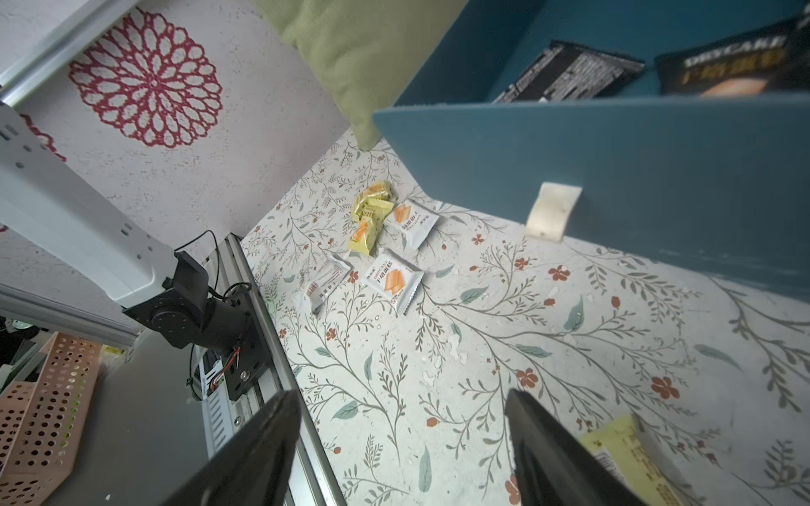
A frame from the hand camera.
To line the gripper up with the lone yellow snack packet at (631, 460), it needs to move 14.4 centimetres to the right.
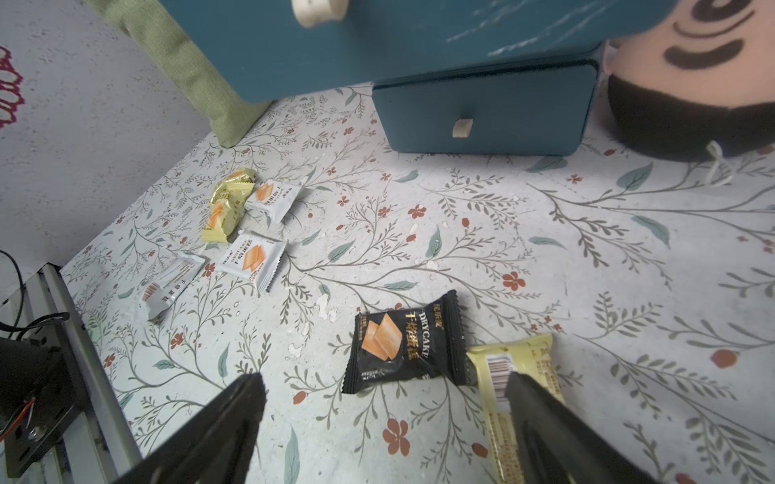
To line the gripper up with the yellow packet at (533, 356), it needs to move 8.3 centimetres to the right.
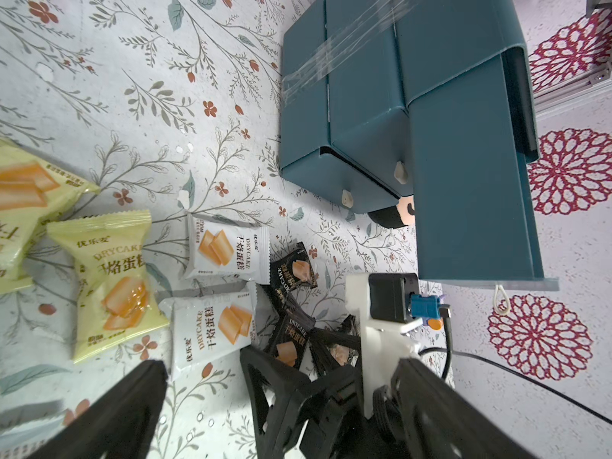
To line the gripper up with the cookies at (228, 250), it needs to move 5.2 centimetres to the left.
